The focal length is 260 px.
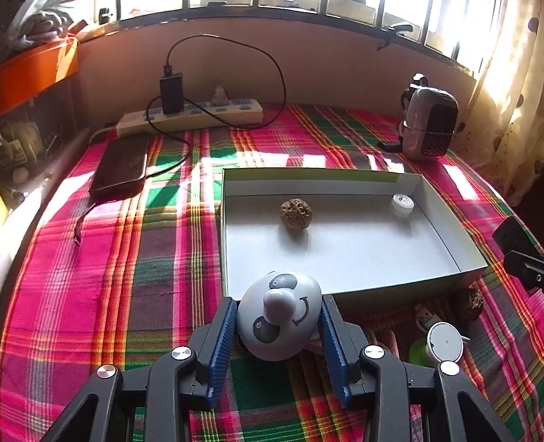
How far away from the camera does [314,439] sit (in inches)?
4.51

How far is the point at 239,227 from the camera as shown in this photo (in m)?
0.238

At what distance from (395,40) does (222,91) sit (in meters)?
0.420

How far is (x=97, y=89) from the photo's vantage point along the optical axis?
1.307ft

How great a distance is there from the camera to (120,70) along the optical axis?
0.392 m

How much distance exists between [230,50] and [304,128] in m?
0.226

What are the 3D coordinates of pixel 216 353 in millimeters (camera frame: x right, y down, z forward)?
(-19, 45, 78)

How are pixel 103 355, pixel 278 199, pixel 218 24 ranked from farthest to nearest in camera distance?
1. pixel 218 24
2. pixel 278 199
3. pixel 103 355

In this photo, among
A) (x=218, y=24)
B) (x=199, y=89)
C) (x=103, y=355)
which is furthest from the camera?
(x=199, y=89)

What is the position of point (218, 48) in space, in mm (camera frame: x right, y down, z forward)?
(-107, -343, 422)

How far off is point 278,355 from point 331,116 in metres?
0.501

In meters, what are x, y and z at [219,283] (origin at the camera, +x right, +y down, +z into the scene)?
(-0.041, 0.049, 0.194)

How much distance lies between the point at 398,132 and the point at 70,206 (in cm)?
60.2

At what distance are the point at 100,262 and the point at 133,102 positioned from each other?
0.404 metres

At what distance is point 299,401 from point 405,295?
0.113 m

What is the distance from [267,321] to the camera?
10.2 centimetres

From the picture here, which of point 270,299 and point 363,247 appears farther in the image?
point 363,247

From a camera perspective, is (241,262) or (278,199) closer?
(241,262)

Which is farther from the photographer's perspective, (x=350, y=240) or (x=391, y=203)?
(x=391, y=203)

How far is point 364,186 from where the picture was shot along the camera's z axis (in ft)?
0.928

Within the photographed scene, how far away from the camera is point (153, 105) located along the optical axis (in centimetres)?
43.5

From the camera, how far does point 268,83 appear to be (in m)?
0.494

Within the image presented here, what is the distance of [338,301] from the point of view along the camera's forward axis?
16.4 centimetres
